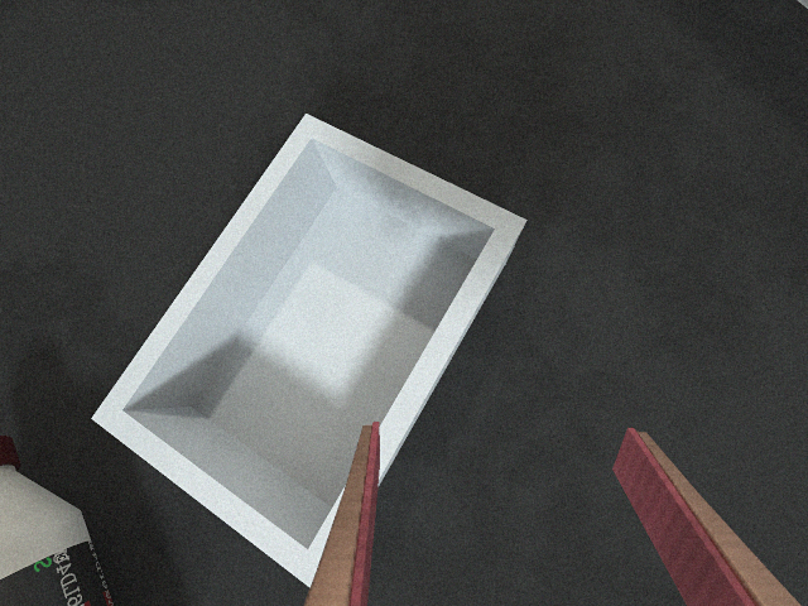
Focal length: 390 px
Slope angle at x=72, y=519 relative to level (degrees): 72
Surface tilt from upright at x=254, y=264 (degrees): 0
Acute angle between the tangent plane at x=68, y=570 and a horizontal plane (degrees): 87
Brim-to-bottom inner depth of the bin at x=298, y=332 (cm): 4.1
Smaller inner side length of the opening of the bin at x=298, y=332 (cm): 8.6
